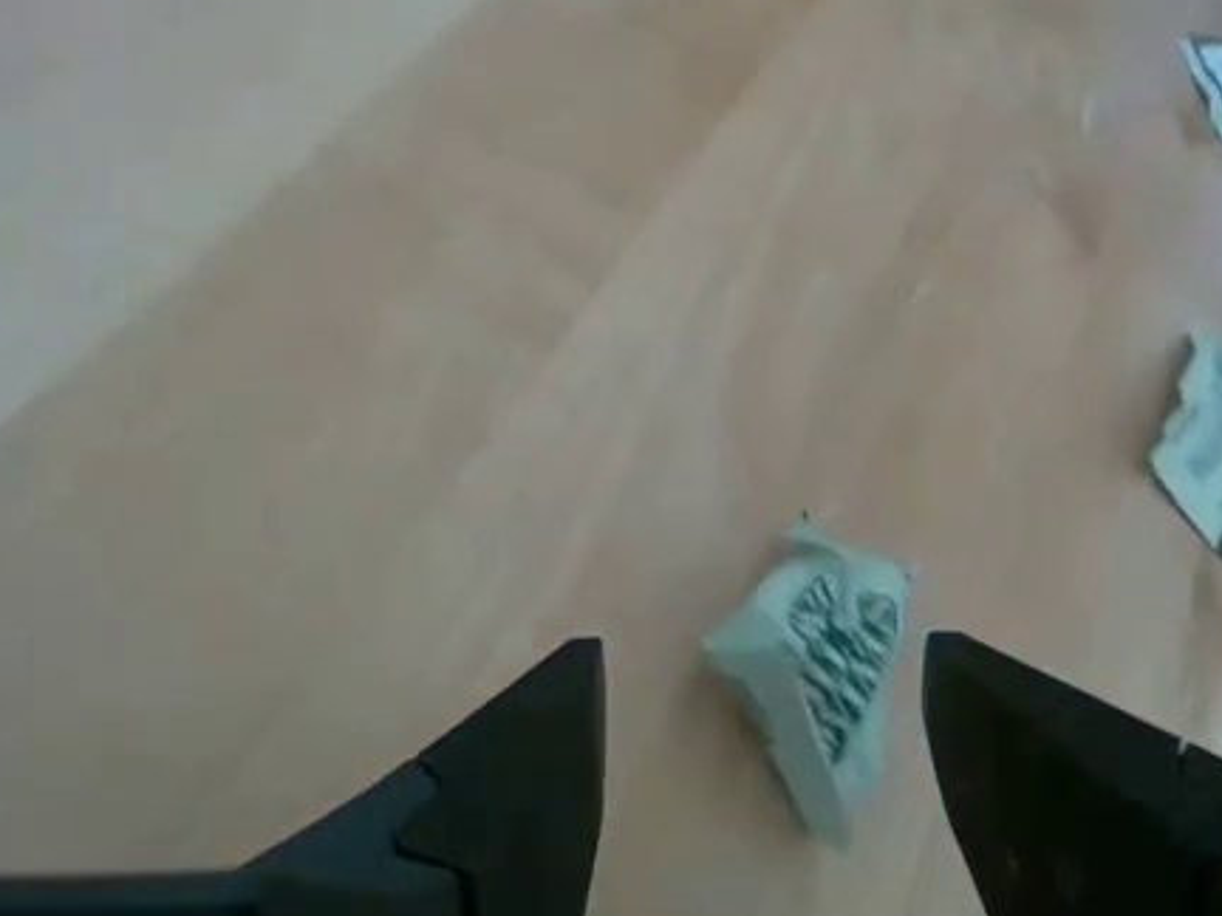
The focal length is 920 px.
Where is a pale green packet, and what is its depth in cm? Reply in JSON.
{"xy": [801, 648], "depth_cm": 12.9}
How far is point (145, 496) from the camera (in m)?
0.11
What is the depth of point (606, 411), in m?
0.15
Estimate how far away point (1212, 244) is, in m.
0.25
